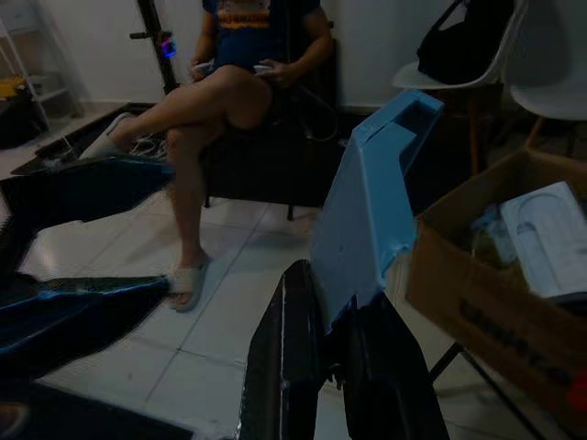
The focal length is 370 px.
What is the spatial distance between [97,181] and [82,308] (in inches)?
2.36

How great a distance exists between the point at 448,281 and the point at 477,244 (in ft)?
0.493

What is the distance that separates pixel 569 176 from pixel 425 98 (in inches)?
26.45

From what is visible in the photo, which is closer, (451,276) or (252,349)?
(252,349)

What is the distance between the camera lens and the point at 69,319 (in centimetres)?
10.7

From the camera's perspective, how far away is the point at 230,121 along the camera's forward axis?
1.170 m

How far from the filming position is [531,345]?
444 mm

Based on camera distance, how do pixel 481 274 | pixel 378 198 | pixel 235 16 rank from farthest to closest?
pixel 235 16 > pixel 481 274 > pixel 378 198

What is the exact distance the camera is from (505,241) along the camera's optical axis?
618 millimetres

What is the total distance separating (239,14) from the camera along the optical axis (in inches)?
49.12

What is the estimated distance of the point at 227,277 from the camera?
124.6 cm

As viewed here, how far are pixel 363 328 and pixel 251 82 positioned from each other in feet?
3.493

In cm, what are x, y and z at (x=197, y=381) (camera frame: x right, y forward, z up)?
(-24.3, 95.1, -43.0)

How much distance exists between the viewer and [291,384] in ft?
0.206

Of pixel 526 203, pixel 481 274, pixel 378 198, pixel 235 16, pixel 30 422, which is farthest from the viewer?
pixel 235 16

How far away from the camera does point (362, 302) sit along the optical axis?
0.064 meters

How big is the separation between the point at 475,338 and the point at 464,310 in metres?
0.048

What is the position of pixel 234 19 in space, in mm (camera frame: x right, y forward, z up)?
(-198, 1260, 654)

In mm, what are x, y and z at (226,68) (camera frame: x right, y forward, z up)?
(-175, 980, 381)

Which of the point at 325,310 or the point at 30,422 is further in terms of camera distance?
the point at 30,422

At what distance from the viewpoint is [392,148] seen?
75 mm

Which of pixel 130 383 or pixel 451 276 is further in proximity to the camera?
pixel 130 383

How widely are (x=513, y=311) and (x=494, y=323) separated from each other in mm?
41
